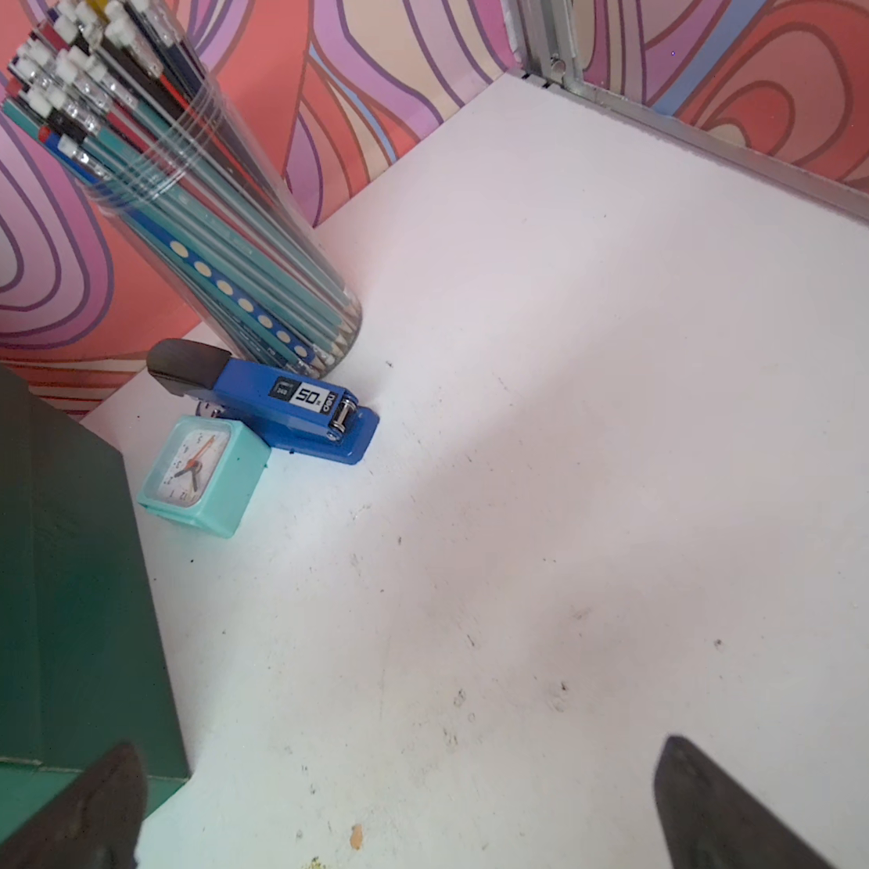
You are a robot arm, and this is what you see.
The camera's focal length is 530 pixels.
Is the small teal clock located left of the jaws in this frame?
Yes.
So in this frame, is the blue stapler off to the right or the left of the gripper?
Left.
The blue stapler is the goal: which vertical direction on screen gets the dark green shoebox there?
Up.
Which horizontal direction does the blue stapler take toward the dark green shoebox in this image, right or left?
Left.
